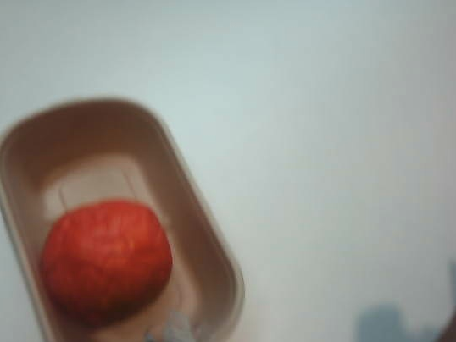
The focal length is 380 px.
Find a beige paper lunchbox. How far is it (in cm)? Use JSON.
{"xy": [75, 154], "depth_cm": 28.1}
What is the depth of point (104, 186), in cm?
28.1
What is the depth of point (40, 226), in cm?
24.8
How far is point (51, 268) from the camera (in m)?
0.196
